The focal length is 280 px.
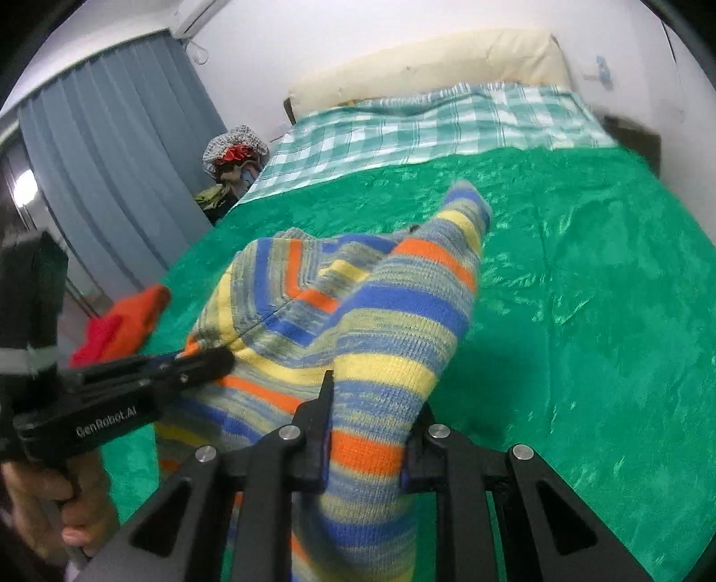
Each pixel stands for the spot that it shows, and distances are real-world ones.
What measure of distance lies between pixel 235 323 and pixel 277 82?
2.154 metres

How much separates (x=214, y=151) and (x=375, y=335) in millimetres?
2435

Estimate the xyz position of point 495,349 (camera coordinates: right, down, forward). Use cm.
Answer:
(14.8, 6.2, 26.7)

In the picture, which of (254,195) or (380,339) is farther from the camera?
(254,195)

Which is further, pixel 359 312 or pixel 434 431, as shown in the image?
pixel 359 312

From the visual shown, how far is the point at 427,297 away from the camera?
9.0cm

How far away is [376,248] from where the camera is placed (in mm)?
191

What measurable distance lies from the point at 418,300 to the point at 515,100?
1.350 metres

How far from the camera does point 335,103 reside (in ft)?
4.527

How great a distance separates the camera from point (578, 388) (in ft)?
0.634

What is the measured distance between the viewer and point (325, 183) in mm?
1035

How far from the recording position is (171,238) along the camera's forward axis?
164.2cm

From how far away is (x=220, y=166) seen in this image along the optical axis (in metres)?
1.929

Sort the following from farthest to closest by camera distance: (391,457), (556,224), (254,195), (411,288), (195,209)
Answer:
1. (195,209)
2. (254,195)
3. (556,224)
4. (411,288)
5. (391,457)

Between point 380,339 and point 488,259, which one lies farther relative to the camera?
point 488,259

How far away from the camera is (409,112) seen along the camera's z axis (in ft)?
3.757

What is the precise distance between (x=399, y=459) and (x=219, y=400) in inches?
4.91

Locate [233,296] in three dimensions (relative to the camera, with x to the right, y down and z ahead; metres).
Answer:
(-0.090, 0.003, 0.187)

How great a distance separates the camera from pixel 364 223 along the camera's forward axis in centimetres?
62.0

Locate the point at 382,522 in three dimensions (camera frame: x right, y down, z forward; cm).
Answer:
(0.7, 6.8, 6.1)

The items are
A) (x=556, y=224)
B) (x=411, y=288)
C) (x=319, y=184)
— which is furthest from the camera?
(x=319, y=184)

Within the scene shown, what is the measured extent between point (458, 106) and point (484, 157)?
0.531 meters

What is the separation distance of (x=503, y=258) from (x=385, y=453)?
0.371 m
